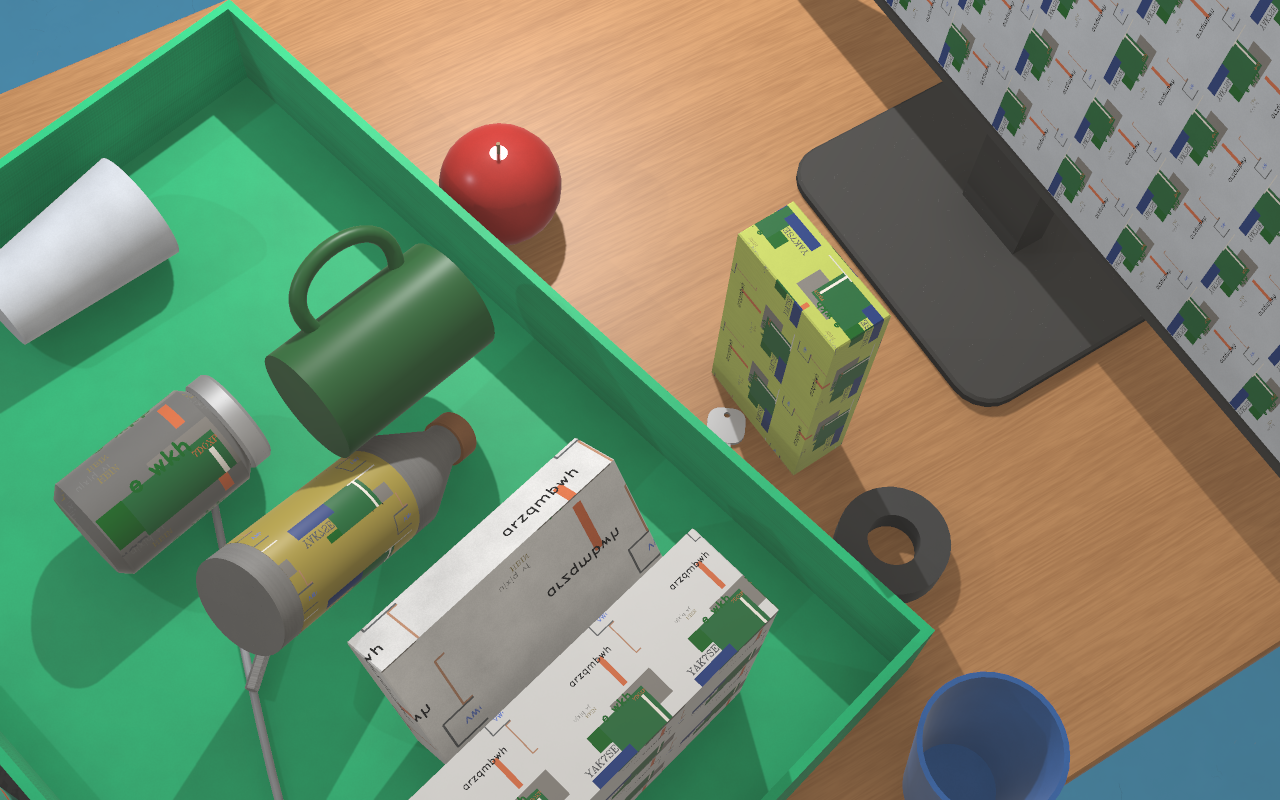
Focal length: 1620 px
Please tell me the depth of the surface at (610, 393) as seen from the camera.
Approx. 99.9 centimetres
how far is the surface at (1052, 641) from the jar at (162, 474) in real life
Approx. 52.8 centimetres
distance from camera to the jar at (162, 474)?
Approx. 90.9 centimetres
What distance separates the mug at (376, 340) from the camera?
Approx. 89.3 centimetres
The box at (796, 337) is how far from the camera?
Approx. 88.7 centimetres
